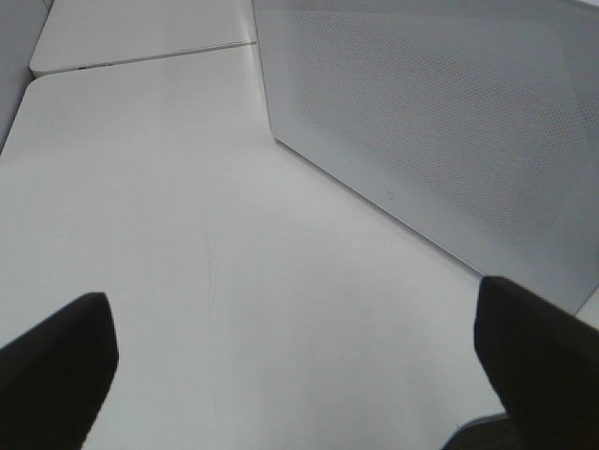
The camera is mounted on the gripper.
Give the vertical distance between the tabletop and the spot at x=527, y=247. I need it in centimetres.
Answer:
~7.9 cm
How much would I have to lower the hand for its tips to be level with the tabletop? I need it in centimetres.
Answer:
~26.0 cm
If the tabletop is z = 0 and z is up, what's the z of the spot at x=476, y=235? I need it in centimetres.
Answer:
~5.5 cm
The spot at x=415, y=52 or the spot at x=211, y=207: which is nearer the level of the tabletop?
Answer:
the spot at x=211, y=207
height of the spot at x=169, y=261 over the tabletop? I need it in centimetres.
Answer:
~0.0 cm
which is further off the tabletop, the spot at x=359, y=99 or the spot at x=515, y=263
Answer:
the spot at x=359, y=99
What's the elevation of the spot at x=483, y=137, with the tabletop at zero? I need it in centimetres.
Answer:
~15.2 cm
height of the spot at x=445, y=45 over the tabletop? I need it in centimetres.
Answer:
~20.4 cm
